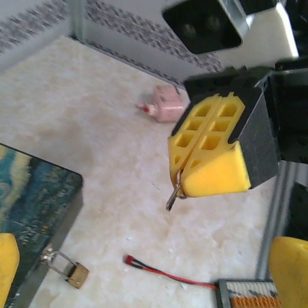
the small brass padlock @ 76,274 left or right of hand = left
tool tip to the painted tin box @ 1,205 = 13 inches
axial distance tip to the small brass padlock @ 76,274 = 7 inches
